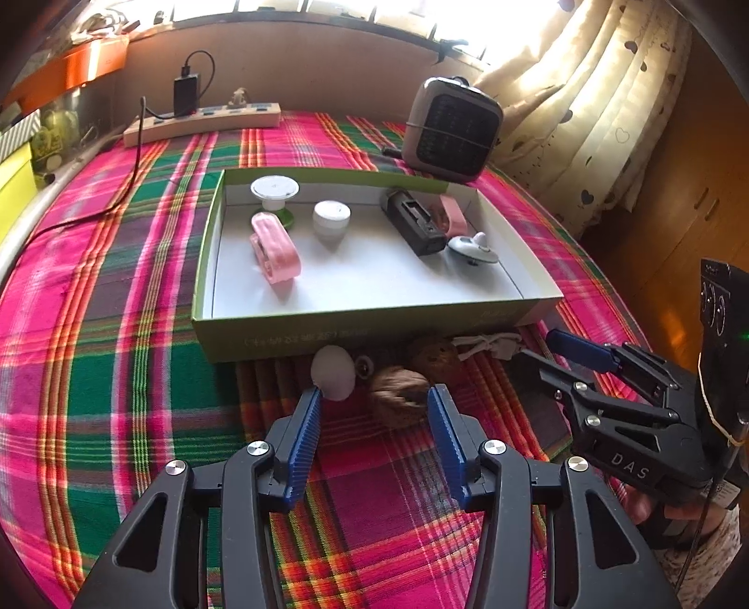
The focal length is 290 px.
**Give three numbers, x, y, z, in cm: the position of the black boxy gadget relative to the camera, with axes x right, y up, z backward.**
(3.0, 7.5, -21.7)

**Measured from the camera, what are the coordinates of the pink clip along x right, y up, z backward? Please use cm.**
(-5.5, 3.7, -15.3)

